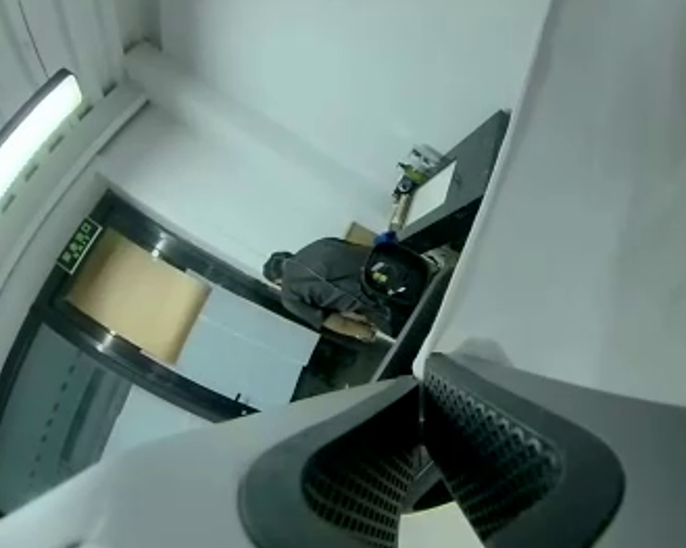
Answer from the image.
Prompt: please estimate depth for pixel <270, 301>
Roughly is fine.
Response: 237cm

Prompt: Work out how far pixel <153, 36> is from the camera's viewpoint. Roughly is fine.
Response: 161cm

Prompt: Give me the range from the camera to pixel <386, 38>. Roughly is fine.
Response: 108cm

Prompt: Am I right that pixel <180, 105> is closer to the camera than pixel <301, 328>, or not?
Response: yep

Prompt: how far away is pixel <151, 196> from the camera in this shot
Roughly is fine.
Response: 190cm

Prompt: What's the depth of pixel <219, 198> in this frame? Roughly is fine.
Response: 204cm

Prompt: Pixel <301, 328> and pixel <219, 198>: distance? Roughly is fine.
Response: 108cm

